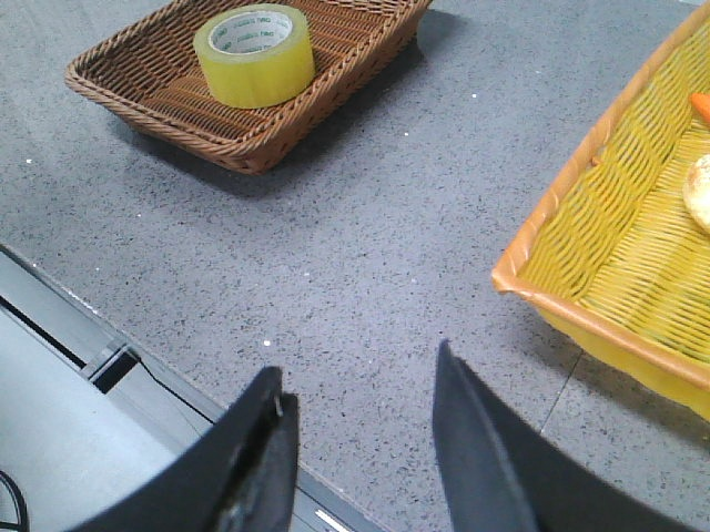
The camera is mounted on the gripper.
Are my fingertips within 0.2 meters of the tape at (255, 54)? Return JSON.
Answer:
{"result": false}
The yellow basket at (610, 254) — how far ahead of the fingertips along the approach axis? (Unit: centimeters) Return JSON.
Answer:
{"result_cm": 25.6}
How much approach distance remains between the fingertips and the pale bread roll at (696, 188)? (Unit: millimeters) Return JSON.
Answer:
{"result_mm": 269}
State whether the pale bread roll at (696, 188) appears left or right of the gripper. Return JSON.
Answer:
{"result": "right"}
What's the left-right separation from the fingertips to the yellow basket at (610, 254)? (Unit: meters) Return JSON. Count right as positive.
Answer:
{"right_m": 0.172}
